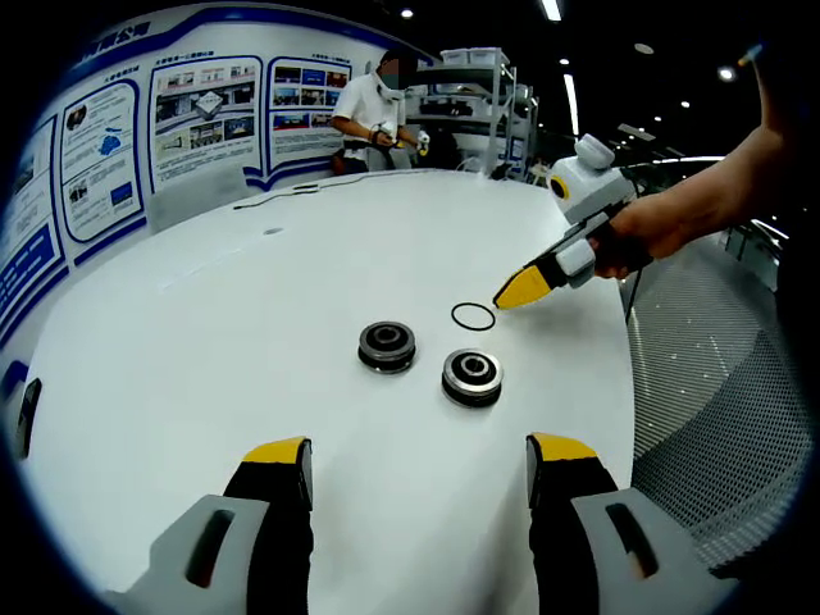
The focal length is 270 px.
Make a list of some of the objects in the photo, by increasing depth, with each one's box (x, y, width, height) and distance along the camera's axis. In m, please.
1. black metal pulley wheel: [442, 348, 60, 59]; 0.171 m
2. black metal pulley wheel: [359, 322, 57, 51]; 0.193 m

